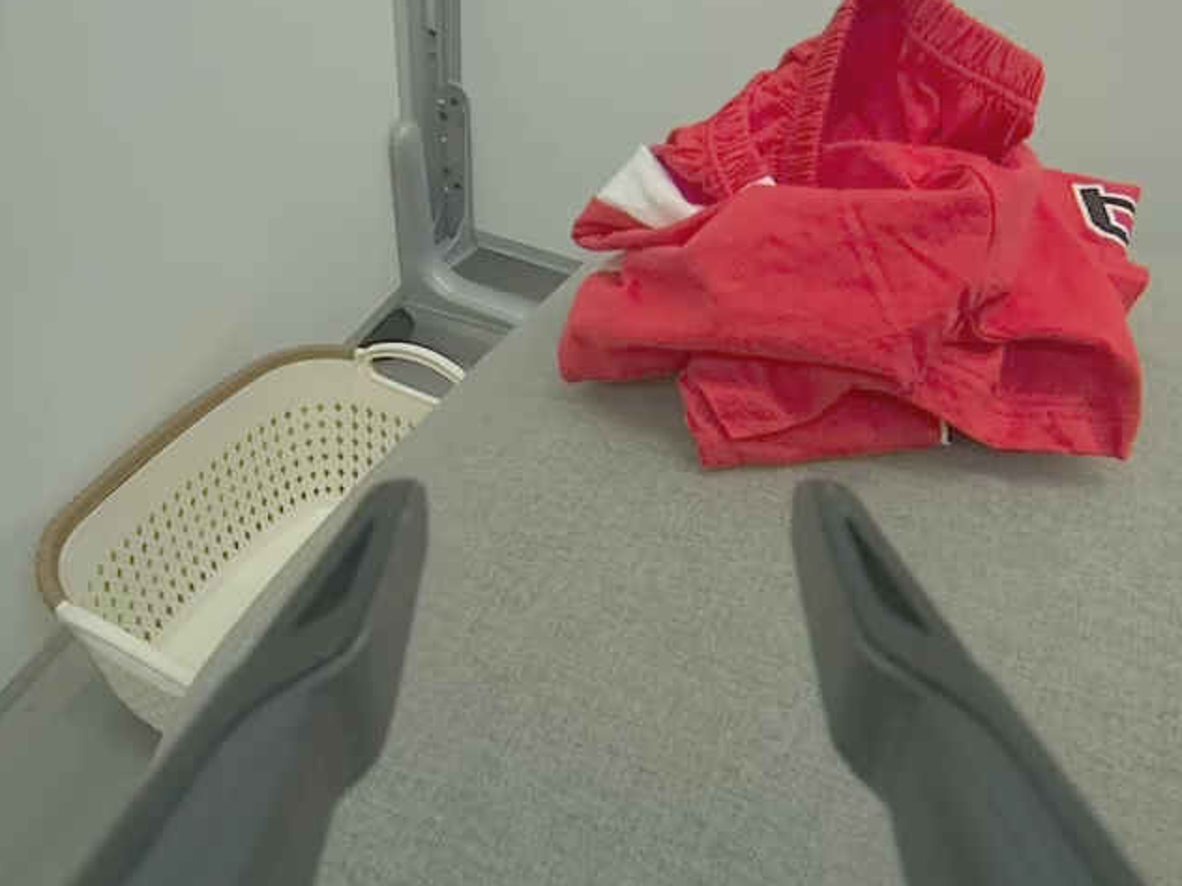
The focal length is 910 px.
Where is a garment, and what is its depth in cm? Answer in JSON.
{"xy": [881, 261], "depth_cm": 28.5}
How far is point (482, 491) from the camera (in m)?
0.329
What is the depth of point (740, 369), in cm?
31.8
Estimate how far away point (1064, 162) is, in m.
0.741
